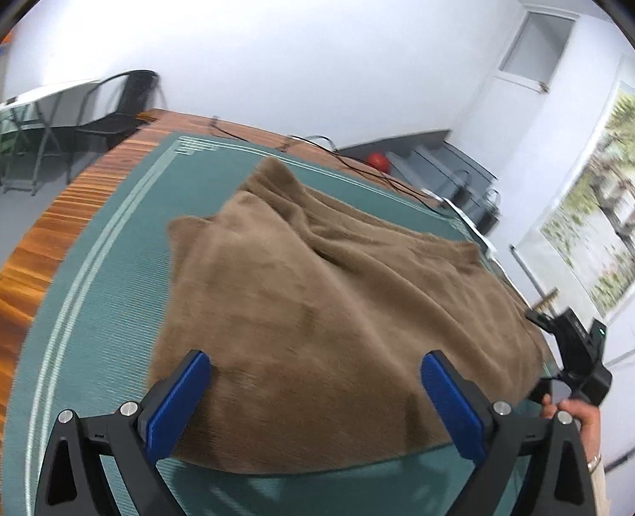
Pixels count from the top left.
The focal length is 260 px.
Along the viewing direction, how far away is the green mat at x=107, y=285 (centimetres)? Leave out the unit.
16.2

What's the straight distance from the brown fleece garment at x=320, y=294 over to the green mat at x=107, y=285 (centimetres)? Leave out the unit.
17.3

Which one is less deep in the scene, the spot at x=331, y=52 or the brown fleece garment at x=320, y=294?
brown fleece garment at x=320, y=294

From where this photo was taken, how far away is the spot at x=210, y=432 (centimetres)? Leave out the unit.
9.6

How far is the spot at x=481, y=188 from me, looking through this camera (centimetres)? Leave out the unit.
162.0

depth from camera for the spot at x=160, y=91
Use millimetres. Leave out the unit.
1355

